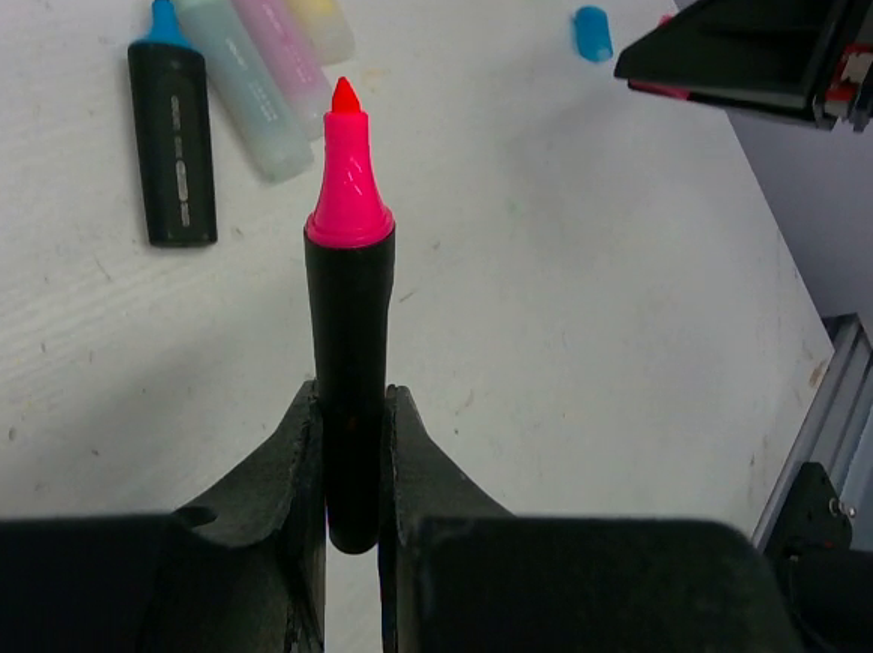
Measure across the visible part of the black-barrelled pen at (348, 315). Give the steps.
Physical span ≈ 1.4 cm
Edges: (311, 315), (386, 315)
Span in pixels = 386 − 311 = 75 px
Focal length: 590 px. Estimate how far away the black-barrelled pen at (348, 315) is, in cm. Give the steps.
Depth = focal length × physical span / span in pixels = 590 × 1.4 / 75 = 11.0 cm
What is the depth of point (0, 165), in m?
0.187
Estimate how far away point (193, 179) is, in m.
0.209
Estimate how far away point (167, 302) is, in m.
0.209
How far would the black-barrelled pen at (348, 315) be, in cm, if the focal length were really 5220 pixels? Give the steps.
Depth = focal length × physical span / span in pixels = 5220 × 1.4 / 75 = 97.4 cm
